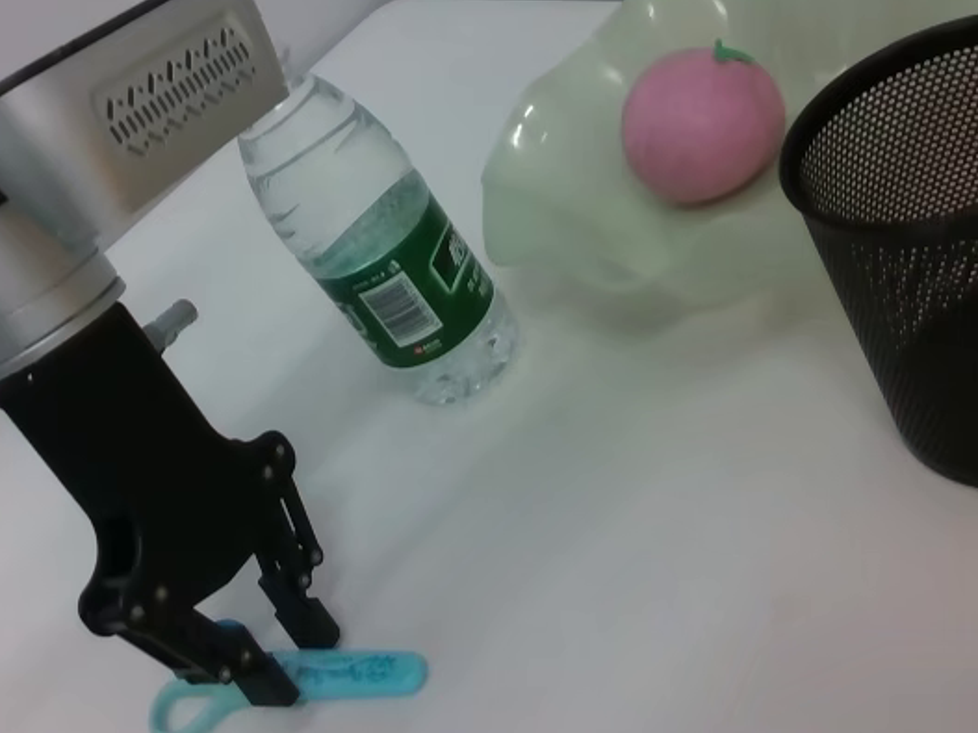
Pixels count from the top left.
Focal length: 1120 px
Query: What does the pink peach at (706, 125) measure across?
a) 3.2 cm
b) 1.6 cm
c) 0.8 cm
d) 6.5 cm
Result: d
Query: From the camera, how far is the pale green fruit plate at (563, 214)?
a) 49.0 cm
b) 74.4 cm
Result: a
